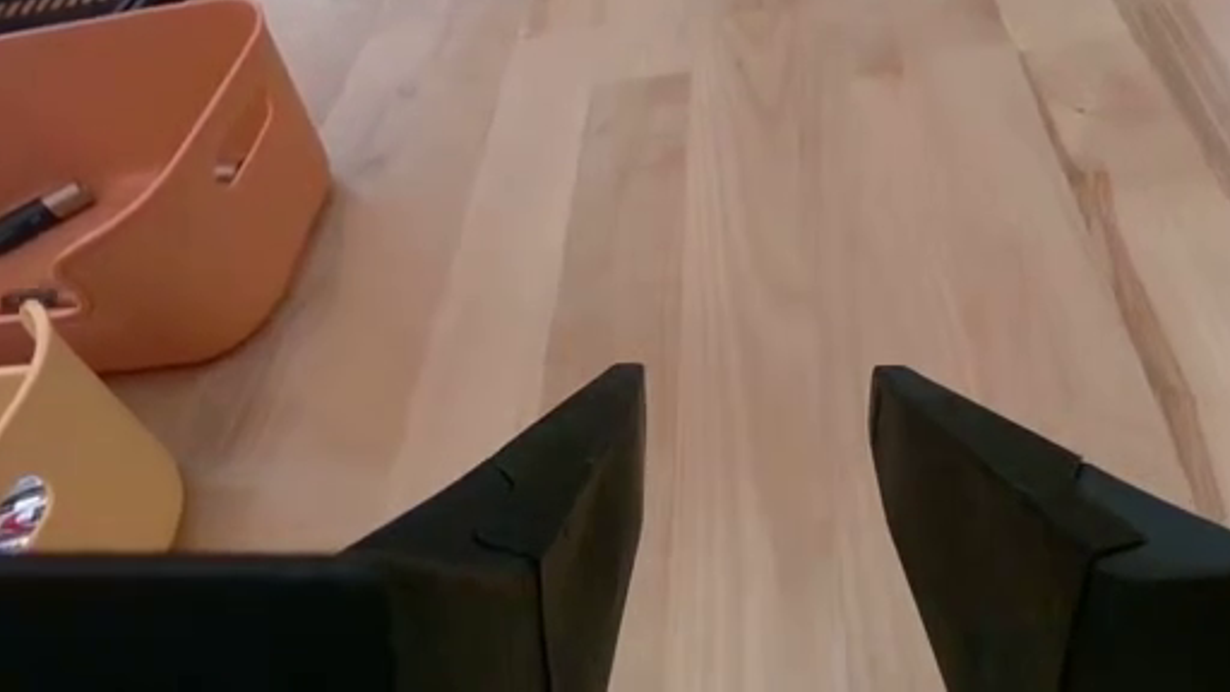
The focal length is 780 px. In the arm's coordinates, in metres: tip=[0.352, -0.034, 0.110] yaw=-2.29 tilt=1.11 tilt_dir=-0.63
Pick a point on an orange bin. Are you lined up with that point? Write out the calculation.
Orange bin: pixel (140, 104)
Spot straight below the gripper: (825, 658)
Error right in the image ≈ -0.277 m
Error up in the image ≈ 0.232 m
Image right, in the arm's axes = (cos(yaw), sin(yaw)) = (cos(-2.29), sin(-2.29)) = (-0.659, -0.752)
Image up, in the arm's axes = (-sin(yaw), cos(yaw)) = (0.752, -0.659)
Move = error right * image right + error up * image up = -0.277 * (-0.659, -0.752) + 0.232 * (0.752, -0.659) = (0.357, 0.055) m
Target = tip + move = (0.352, -0.034) + (0.357, 0.055) = (0.709, 0.021) m
Length of the move = sqrt(0.357^2 + 0.055^2) = 0.361 m
Lined up (within 0.02 m)? 0.361 >= 0.02, so no
